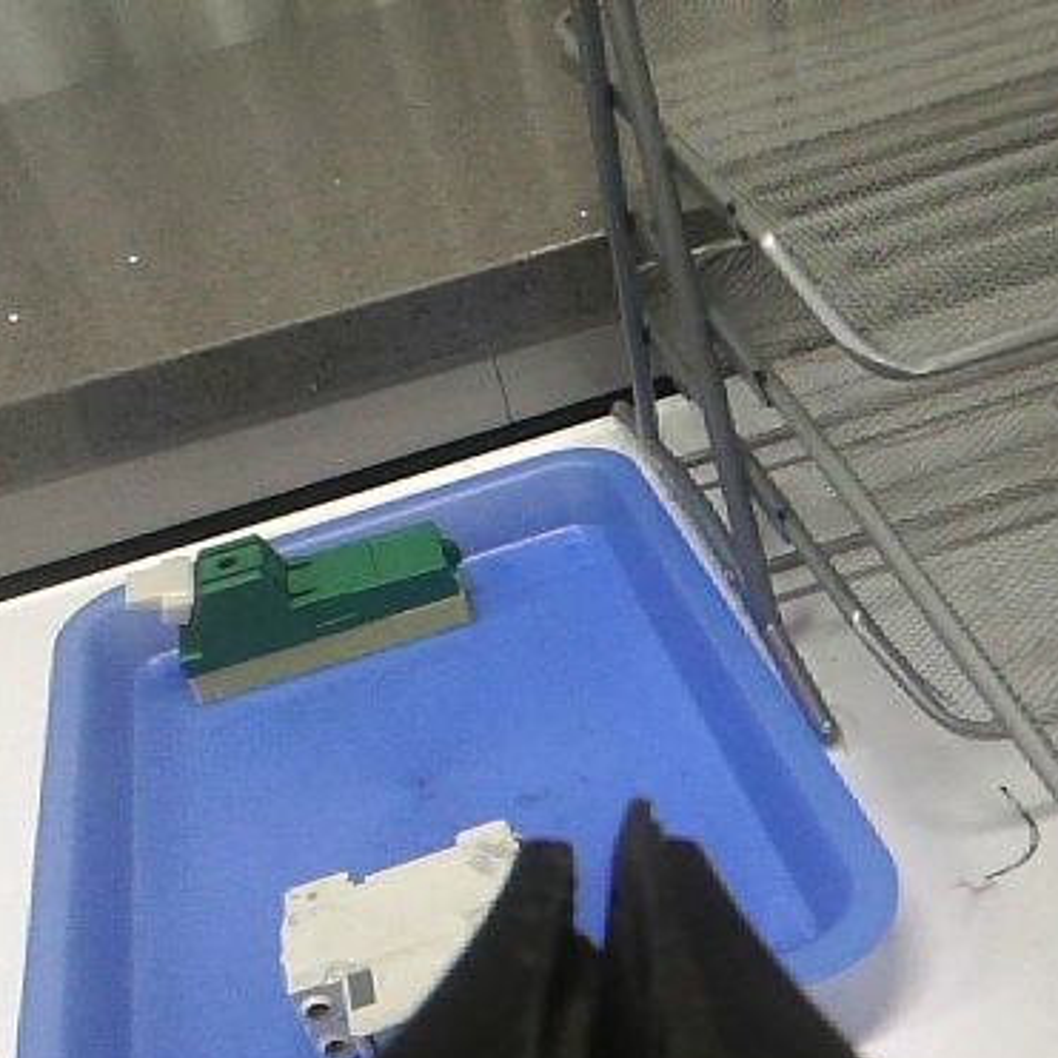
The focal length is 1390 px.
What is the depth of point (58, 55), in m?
1.085
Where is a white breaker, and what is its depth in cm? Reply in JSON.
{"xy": [369, 942], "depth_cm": 41.0}
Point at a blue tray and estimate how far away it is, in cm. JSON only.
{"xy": [603, 682], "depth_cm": 54.0}
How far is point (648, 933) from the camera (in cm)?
9.9
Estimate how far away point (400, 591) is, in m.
0.576
